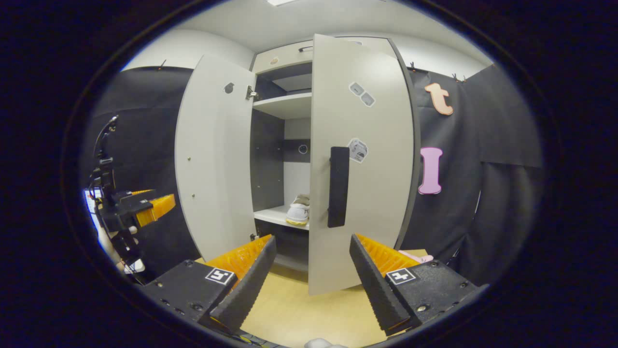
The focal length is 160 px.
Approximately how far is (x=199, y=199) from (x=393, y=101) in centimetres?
54.9

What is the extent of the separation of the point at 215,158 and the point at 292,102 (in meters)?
0.312

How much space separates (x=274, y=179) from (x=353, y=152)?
1.445 ft

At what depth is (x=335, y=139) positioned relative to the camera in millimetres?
310

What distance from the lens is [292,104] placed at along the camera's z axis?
1.549 feet

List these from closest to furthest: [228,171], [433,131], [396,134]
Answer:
[396,134] → [228,171] → [433,131]

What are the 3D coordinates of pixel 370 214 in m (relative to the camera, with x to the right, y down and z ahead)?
(0.142, 0.099, 0.337)

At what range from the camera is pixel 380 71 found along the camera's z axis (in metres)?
0.278

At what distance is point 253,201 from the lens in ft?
1.731

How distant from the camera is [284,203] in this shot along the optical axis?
77.7cm

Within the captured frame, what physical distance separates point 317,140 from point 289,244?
550 mm

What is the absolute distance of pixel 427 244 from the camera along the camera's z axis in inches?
28.95

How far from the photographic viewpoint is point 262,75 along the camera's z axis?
44.9cm

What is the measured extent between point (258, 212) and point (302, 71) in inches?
24.68

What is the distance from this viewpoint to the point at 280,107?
501 mm

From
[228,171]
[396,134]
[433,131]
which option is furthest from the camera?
[433,131]

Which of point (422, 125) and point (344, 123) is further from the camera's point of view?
point (422, 125)

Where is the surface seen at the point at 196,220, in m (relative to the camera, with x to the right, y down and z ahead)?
(-0.286, 0.120, 0.296)

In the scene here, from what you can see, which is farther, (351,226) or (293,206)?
(293,206)

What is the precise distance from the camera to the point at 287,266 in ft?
1.587

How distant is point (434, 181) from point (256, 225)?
970 millimetres

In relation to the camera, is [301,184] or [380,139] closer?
[380,139]

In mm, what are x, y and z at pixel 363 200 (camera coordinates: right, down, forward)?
(119, 58, 331)
